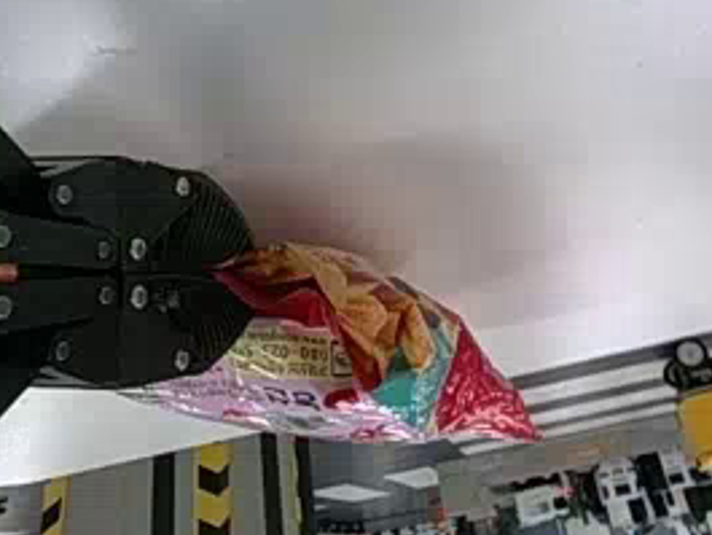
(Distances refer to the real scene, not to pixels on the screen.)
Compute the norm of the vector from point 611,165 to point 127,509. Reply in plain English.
roughly 2.43 meters
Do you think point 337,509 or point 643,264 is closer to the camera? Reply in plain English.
Point 643,264 is closer to the camera.
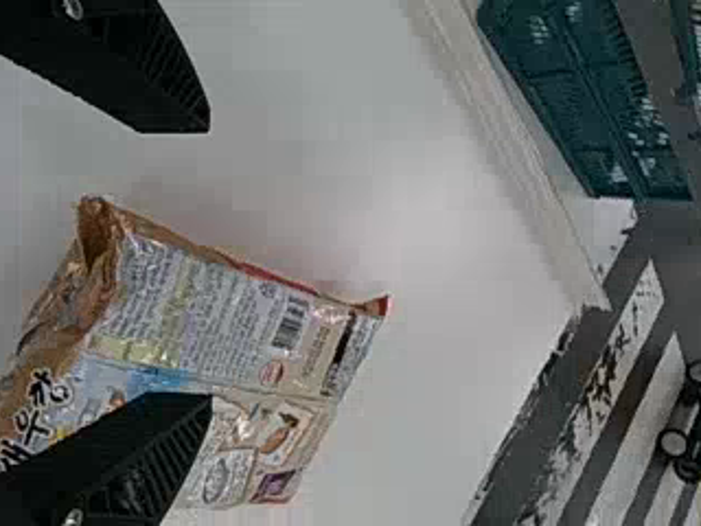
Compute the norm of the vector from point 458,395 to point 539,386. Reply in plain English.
roughly 1.72 meters
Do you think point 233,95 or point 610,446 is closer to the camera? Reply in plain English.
Point 233,95 is closer to the camera.
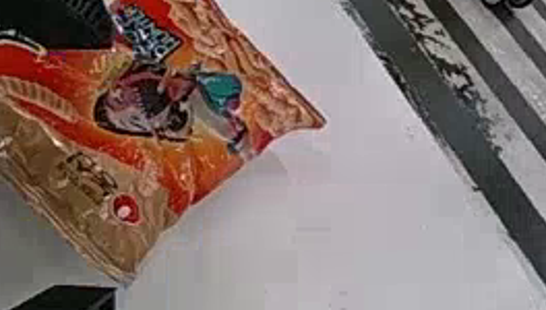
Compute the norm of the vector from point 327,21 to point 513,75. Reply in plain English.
roughly 2.71 meters
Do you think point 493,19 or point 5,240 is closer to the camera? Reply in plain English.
Point 5,240 is closer to the camera.
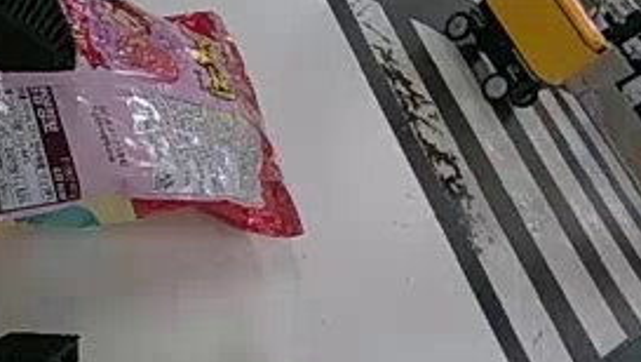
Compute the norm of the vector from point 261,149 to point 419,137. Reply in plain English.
roughly 2.28 meters
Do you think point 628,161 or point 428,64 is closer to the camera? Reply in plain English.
Point 428,64 is closer to the camera.
